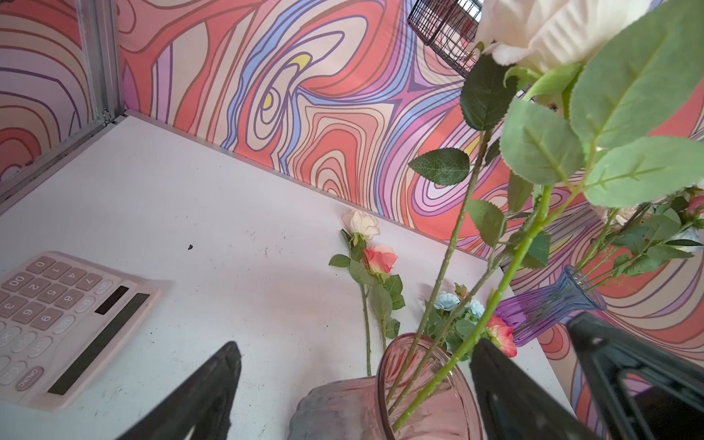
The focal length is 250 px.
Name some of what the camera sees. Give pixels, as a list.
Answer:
- calculator [57, 323]

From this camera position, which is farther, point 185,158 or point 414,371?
point 185,158

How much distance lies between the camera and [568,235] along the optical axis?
2.589 ft

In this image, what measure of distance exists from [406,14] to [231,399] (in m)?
0.549

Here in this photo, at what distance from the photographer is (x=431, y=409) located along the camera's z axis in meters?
0.218

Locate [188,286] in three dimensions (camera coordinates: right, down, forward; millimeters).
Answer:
(-236, 93, 349)

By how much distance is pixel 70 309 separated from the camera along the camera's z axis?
261mm

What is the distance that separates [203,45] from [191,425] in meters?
0.564

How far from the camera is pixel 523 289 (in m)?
0.867

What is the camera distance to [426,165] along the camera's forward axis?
201 millimetres

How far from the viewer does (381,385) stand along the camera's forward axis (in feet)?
0.578

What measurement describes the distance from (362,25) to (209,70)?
0.993 feet

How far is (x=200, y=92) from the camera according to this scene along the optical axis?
49.8 centimetres

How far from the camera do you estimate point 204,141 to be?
0.552 m

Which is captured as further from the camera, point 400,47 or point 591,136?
point 400,47

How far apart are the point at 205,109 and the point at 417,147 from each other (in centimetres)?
48.2

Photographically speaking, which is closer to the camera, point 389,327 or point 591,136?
point 591,136

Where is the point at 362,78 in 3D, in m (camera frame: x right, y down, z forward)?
(0.016, -0.264, 0.502)
